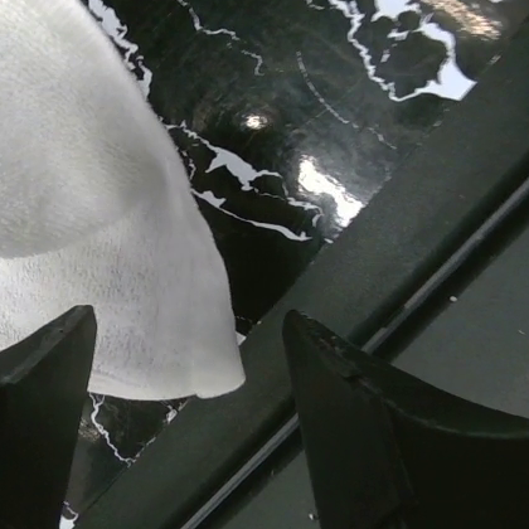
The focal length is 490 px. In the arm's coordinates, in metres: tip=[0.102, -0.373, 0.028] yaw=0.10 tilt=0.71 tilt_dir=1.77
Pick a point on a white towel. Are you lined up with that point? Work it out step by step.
White towel: at (170, 335)
Where the gripper would land, going straight down: (192, 318)
Gap right in the image: about -0.007 m
Gap up in the image: about -0.005 m
Image right, in the arm's axes = (cos(yaw), sin(yaw)) = (cos(0.10), sin(0.10)) = (0.995, 0.100)
Image up, in the arm's axes = (-sin(yaw), cos(yaw)) = (-0.100, 0.995)
Move = gap right * image right + gap up * image up = -0.007 * (0.995, 0.100) + (-0.005) * (-0.100, 0.995) = (-0.006, -0.006) m
New position = tip + move = (0.102, -0.373) + (-0.006, -0.006) = (0.096, -0.379) m
Distance to move = sqrt((-0.006)^2 + (-0.006)^2) = 0.008 m
Lined up (within 0.02 m)? 0.008 < 0.02, so yes
